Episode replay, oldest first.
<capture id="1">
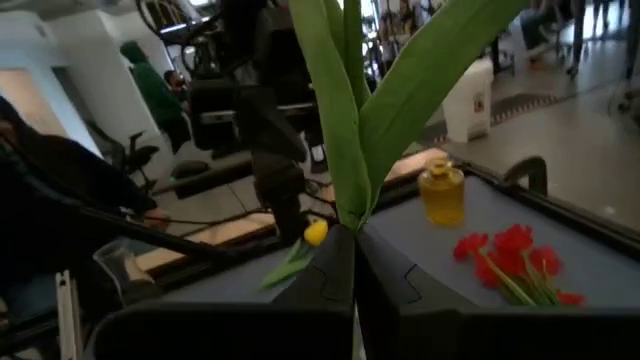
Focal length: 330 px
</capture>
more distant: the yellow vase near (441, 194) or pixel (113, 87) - Pixel (113, 87)
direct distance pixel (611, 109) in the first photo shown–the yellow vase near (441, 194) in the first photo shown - 318cm
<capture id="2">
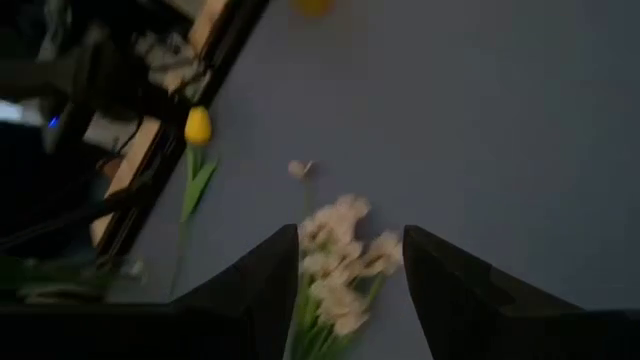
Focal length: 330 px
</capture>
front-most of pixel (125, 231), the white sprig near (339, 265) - The white sprig near (339, 265)
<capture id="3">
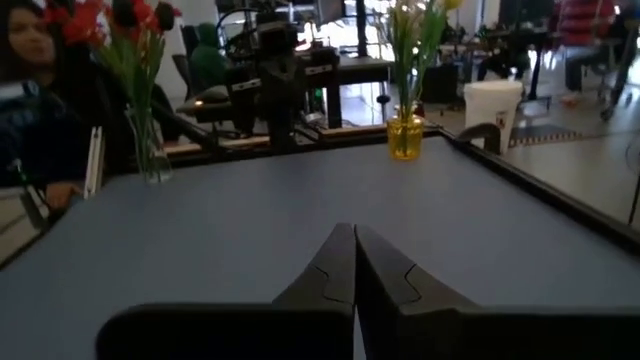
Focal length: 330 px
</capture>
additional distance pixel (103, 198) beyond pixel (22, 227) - 8cm
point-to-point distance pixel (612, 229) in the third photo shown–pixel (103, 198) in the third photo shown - 77cm
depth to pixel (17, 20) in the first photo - 392cm
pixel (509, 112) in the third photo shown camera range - 272cm
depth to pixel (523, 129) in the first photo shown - 278cm
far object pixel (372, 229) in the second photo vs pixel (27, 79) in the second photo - Pixel (27, 79) in the second photo
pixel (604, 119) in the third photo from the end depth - 257cm
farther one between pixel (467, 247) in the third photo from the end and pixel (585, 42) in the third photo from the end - Pixel (585, 42) in the third photo from the end
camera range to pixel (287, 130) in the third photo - 72cm
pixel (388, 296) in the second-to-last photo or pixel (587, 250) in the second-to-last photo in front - Pixel (587, 250) in the second-to-last photo
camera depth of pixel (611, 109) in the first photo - 269cm
